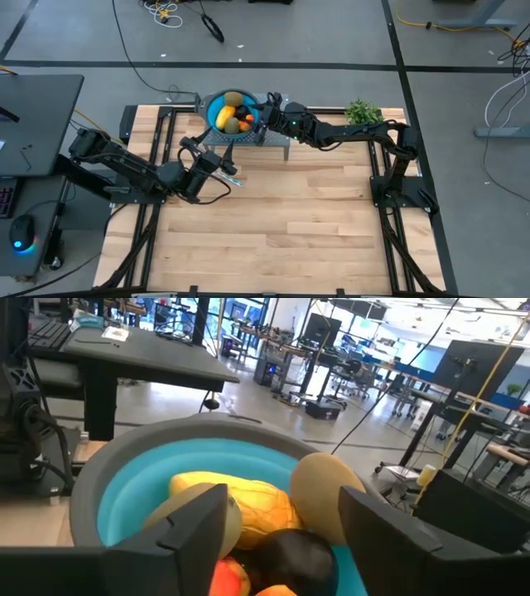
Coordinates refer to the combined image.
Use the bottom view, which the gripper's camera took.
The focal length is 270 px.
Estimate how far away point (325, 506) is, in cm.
18.4
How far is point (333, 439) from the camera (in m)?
3.662
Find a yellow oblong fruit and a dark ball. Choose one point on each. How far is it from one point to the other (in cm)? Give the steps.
Yellow oblong fruit: at (248, 501), depth ≈ 20.0 cm
Dark ball: at (289, 551), depth ≈ 16.8 cm
Gap in the image plane ≈ 3.8 cm
Depth gap = 20.0 − 16.8 = 3.2 cm
Straight-line distance = √(gap in the image plane² + depth gap²) = √(3.8² + 3.2²) = 5.0 cm
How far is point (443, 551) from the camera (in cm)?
5.8
